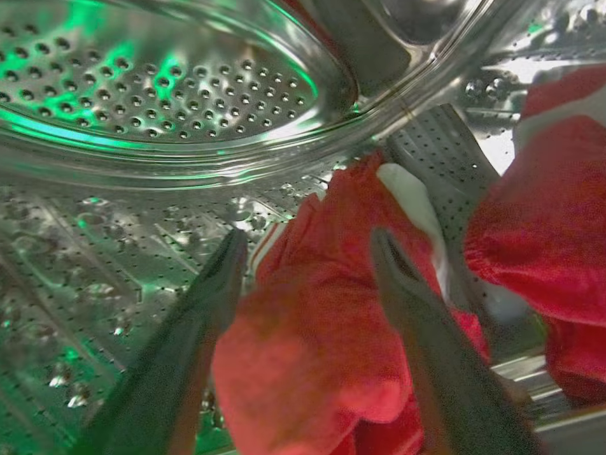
Query: How far does point (125, 53) lie from the point of view of this shot? (in millimeters)
Result: 251 millimetres.
Query: Estimate how far from the lens point (162, 58) is. (in millimeters)
Result: 261 millimetres.
Query: When you look at this photo, can you tell me which of the two, point (395, 118) or point (337, 51), is positioned farther away from the camera that took it?
Result: Point (395, 118).
